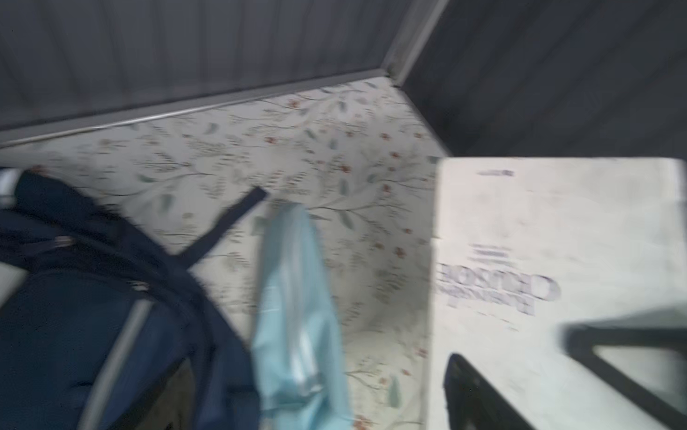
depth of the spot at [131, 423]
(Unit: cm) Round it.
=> Around 7 centimetres.
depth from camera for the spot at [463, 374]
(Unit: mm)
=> Maybe 88 millimetres.
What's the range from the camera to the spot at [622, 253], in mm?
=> Around 213 millimetres.
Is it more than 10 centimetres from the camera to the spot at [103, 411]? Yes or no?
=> yes
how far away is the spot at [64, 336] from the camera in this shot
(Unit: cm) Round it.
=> The camera is 24 centimetres from the spot at [64, 336].
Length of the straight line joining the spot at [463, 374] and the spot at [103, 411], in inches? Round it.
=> Looks like 11 inches.
